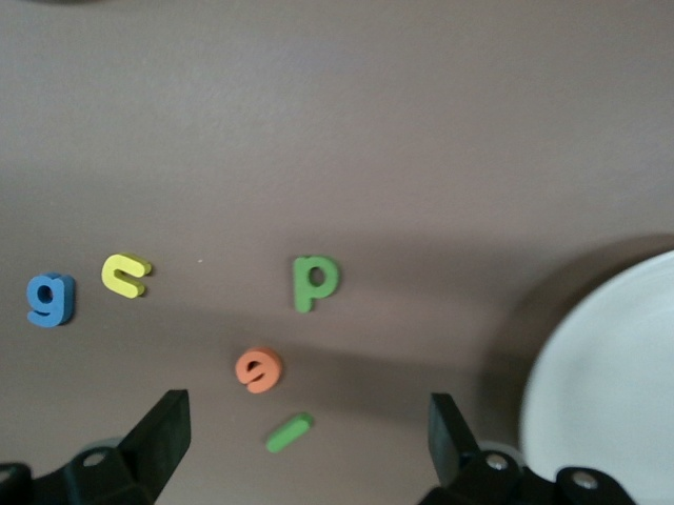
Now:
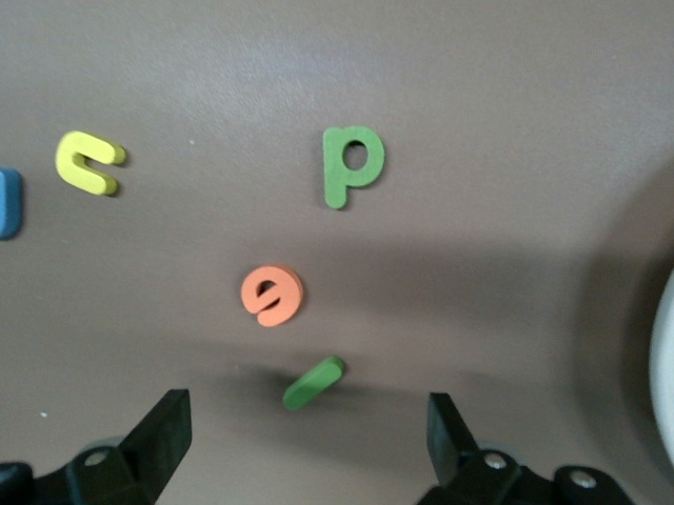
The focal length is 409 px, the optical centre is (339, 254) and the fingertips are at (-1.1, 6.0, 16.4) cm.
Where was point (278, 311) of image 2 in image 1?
[263, 382]
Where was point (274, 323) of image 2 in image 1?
[260, 391]
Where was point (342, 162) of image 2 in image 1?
[308, 281]
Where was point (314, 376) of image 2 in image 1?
[290, 427]
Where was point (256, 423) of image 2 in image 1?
[246, 461]
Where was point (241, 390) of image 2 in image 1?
[235, 438]
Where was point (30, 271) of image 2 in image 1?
[78, 347]
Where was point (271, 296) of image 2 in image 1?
[257, 371]
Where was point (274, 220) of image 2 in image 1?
[259, 318]
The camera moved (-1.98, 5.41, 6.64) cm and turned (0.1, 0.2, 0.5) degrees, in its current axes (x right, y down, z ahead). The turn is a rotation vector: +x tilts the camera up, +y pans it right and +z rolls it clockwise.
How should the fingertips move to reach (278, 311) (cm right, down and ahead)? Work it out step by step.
Same point in image 1: (263, 382)
Lens distortion: small
With the camera's turn undone = (263, 382) rotated by (-0.1, -0.2, -0.5) degrees = (263, 384)
Shift in y = 384 - 311 = 73 px
Pixels from centre = 384 - 254 = 130 px
Depth = (focal length · move down - pixels from centre · move ahead) / shift = (409 · 5.41 - 130 · 6.64) / 73 = (2212.69 - 863.2) / 73 = 1349.49 / 73 = 18.5 cm
Right of the camera = (x - centre x) · depth / focal length = (278 - 339) · 18.5 / 409 = -2.8 cm
Down from the camera = (y - centre y) · depth / focal length = (311 - 254) · 18.5 / 409 = 2.6 cm
Offset = (right, down, depth) - fingertips = (-2.8, 2.6, 18.5) - (-1.1, 6.0, 16.4) = (-1.7, -3.4, 2.1) cm
Between the fingers? no
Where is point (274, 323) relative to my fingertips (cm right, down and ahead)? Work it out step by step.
Same point in image 1: (260, 391)
Lens distortion: small
With the camera's turn undone = (260, 391) rotated by (-0.1, -0.2, -0.5) degrees = (260, 393)
Shift in y = 393 - 323 = 70 px
Pixels from centre = 393 - 254 = 139 px
Depth = (focal length · move down - pixels from centre · move ahead) / shift = (409 · 5.41 - 139 · 6.64) / 70 = (2212.69 - 922.96) / 70 = 1289.73 / 70 = 18.4 cm
Right of the camera = (x - centre x) · depth / focal length = (274 - 339) · 18.4 / 409 = -2.9 cm
Down from the camera = (y - centre y) · depth / focal length = (323 - 254) · 18.4 / 409 = 3.1 cm
Offset = (right, down, depth) - fingertips = (-2.9, 3.1, 18.4) - (-1.1, 6.0, 16.4) = (-1.8, -2.9, 2.0) cm
Between the fingers? no
